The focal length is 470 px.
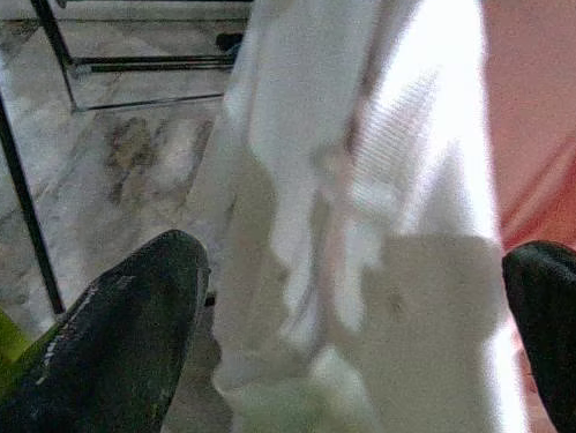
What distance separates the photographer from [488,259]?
0.100 metres

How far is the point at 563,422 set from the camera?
0.259ft

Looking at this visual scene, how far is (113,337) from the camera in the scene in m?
0.066

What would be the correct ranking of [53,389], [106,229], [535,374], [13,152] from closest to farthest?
[53,389] → [535,374] → [13,152] → [106,229]

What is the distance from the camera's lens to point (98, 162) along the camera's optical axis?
3.417ft

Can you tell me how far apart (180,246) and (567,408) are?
7.7 centimetres

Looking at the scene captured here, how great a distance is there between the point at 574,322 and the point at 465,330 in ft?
0.103

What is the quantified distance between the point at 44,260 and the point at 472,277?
797 millimetres

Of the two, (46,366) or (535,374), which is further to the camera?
(535,374)

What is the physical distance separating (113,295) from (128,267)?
1.1cm

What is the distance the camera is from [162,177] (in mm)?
1024

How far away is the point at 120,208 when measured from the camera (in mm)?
971

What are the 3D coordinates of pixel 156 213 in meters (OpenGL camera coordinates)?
(-0.266, 0.007, -0.969)

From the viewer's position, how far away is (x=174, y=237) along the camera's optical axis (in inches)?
3.90

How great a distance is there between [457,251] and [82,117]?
1169 millimetres

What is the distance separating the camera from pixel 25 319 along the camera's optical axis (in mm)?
824

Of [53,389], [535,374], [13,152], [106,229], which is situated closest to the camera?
[53,389]

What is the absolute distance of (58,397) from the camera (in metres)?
0.058

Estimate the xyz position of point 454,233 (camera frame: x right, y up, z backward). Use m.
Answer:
(0.040, -0.004, -0.110)

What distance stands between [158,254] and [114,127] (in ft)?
3.637

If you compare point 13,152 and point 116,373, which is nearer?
point 116,373

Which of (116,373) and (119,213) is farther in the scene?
(119,213)

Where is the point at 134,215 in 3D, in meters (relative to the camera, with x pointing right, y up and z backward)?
(-0.308, 0.002, -0.964)
